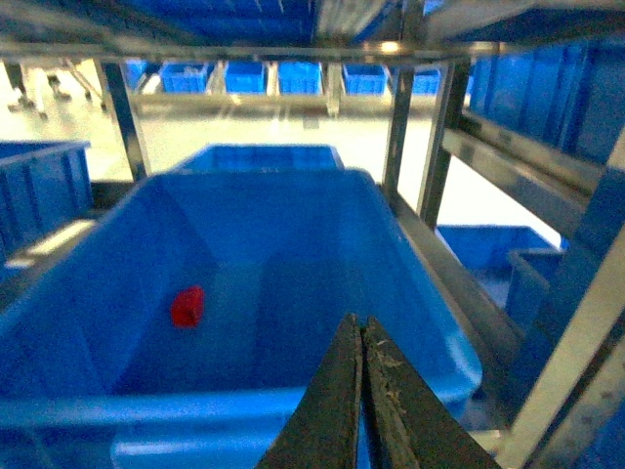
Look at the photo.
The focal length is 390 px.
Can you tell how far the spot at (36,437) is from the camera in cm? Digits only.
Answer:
21
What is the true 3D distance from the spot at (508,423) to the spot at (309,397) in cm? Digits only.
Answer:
42
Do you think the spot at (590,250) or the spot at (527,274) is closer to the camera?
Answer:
spot at (590,250)
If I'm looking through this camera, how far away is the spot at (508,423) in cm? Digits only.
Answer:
40
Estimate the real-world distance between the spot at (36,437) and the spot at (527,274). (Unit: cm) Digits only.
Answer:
74
